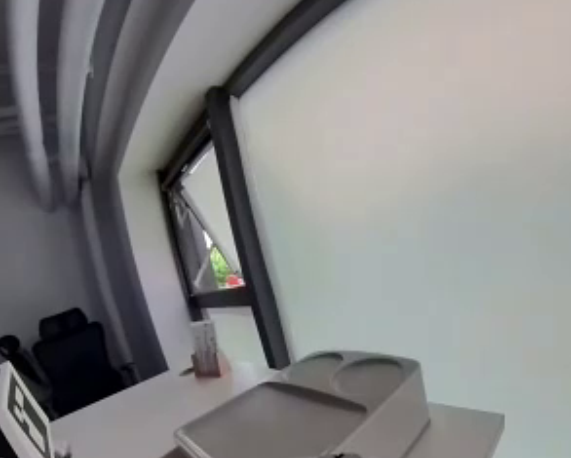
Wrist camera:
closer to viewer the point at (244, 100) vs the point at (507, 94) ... The point at (507, 94)
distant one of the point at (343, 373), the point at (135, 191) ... The point at (135, 191)
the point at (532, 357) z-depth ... 0.47 meters
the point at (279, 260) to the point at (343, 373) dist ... 0.88 meters
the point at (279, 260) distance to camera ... 1.20 meters
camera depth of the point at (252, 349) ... 1.46 meters
